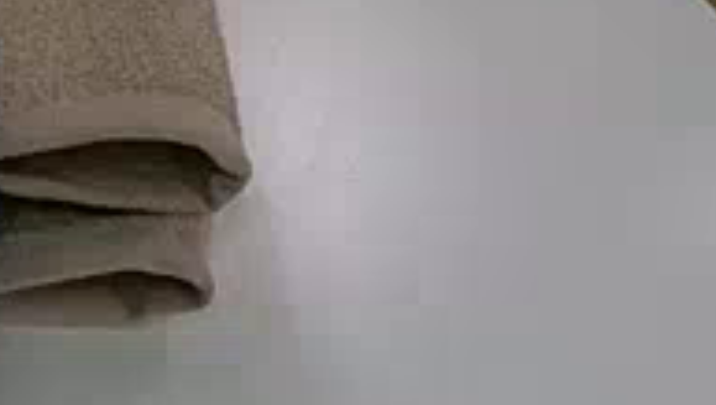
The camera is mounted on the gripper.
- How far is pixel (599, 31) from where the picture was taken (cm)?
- 45 cm.
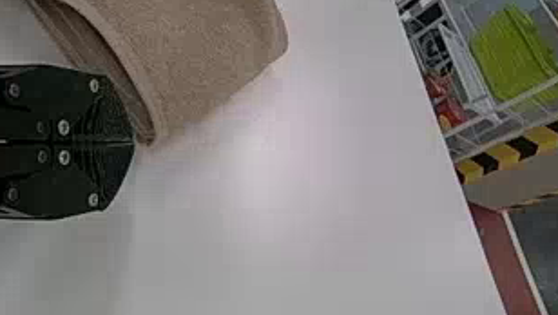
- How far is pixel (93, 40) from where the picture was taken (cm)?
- 23 cm.
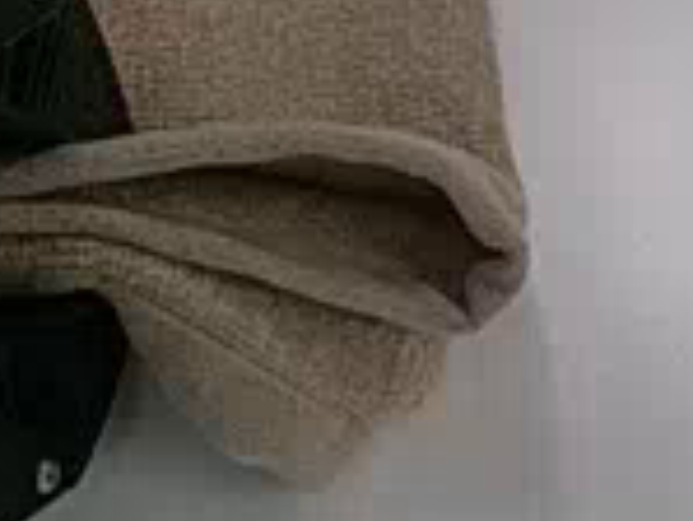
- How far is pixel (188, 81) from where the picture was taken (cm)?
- 23 cm.
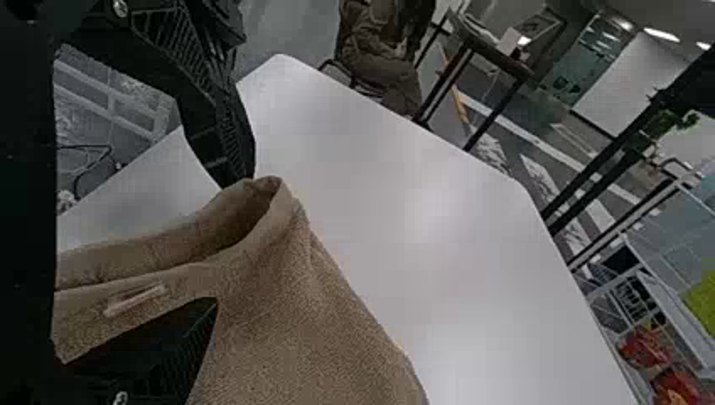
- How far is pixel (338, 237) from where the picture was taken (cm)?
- 38 cm.
